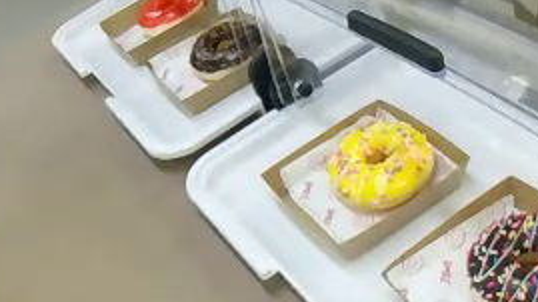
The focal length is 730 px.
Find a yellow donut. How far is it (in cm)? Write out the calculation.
Position in the image: (383, 163)
Edges: (335, 189), (428, 142)
Apparent size = sqrt((428 - 335)^2 + (189 - 142)^2) = 104 px
True size: about 9.2 cm
Depth = focal length * true size / apparent size = 730 * 9.2 / 104 = 64.6 cm
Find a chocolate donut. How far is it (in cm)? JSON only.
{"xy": [531, 269], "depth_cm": 48.9}
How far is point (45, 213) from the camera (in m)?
0.799
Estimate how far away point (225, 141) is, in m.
0.766
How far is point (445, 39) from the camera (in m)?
0.440
